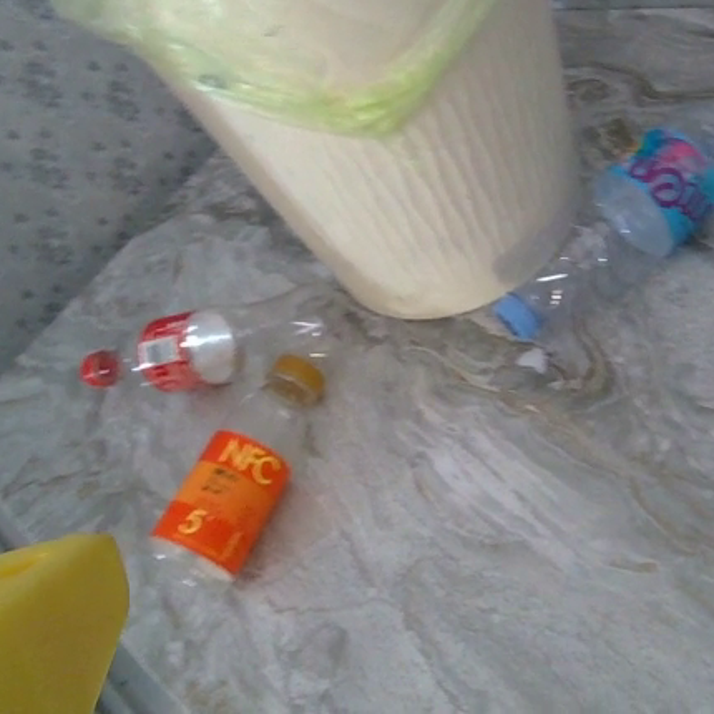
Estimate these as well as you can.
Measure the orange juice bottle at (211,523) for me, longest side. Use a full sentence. The estimate for the length of the orange juice bottle at (211,523) is 15.5cm.
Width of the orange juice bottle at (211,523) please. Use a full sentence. The true width of the orange juice bottle at (211,523) is 5.6cm.
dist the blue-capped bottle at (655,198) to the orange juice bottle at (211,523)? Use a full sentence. Taking depth into account, the blue-capped bottle at (655,198) and the orange juice bottle at (211,523) are 33.6cm apart.
